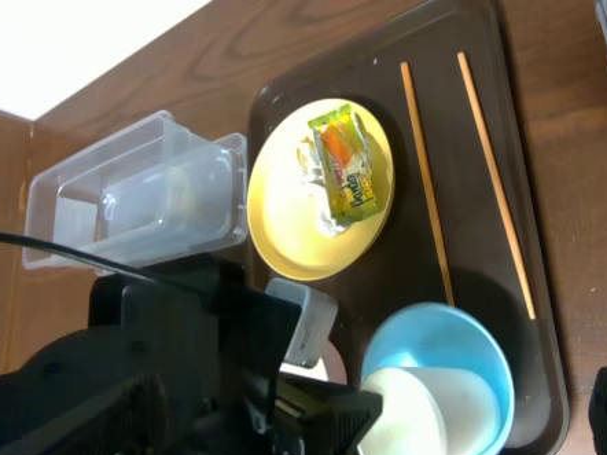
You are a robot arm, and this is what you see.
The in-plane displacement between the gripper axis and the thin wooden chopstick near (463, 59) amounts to 0.081 m right and 0.057 m up.
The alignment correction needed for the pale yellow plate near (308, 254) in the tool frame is 0.065 m left and 0.129 m down.
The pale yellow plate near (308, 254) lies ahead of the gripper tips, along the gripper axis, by 0.342 m.
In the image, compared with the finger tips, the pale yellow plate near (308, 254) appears higher.
